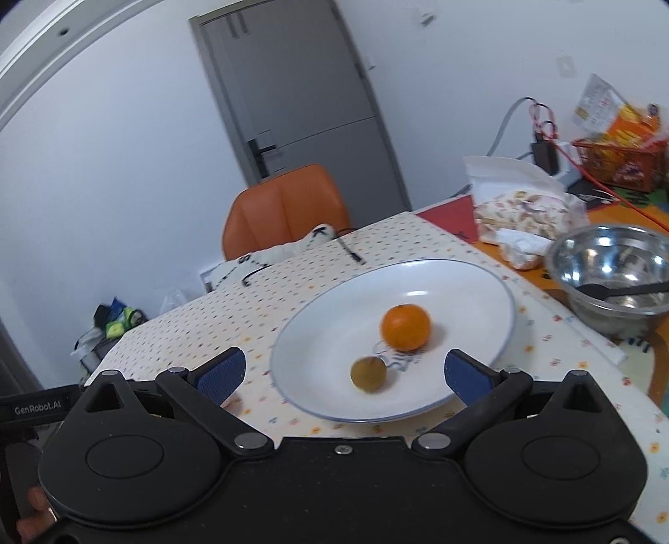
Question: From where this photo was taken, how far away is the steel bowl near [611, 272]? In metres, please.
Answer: 0.211 meters

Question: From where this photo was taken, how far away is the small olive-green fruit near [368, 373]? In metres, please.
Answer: 0.224 meters

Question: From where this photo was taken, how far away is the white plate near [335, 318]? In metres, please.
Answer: 0.320 meters

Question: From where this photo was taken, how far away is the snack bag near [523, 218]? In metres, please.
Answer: 0.322 meters

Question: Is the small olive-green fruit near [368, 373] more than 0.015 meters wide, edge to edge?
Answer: yes

